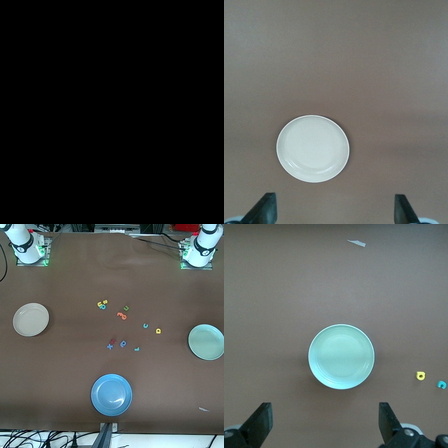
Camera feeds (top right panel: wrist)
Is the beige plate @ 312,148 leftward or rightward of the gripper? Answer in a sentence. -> To line up with the beige plate @ 312,148, the gripper must shift left.
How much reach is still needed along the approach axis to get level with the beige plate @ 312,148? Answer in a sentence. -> Counting only the direction the gripper points, the beige plate @ 312,148 is ahead of the jaw tips by 40.5 cm.
